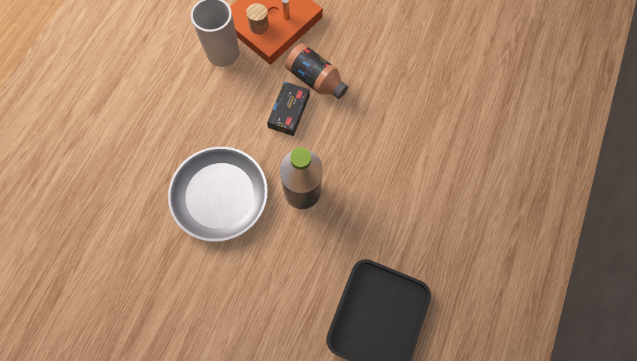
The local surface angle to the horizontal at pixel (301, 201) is 90°.
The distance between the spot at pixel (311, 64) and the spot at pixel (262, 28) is 12.8 centimetres.
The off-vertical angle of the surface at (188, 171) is 59°.
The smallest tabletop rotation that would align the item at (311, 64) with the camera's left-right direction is 40°.
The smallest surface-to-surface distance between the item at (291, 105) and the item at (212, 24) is 11.3 centimetres.
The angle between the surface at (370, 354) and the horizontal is 0°.
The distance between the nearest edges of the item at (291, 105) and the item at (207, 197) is 7.0 centimetres.
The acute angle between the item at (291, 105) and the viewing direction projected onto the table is 15°.
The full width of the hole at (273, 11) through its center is 2.2 centimetres.
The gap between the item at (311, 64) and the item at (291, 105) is 0.5 centimetres.
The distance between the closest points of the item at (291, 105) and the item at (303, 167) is 7.5 centimetres.
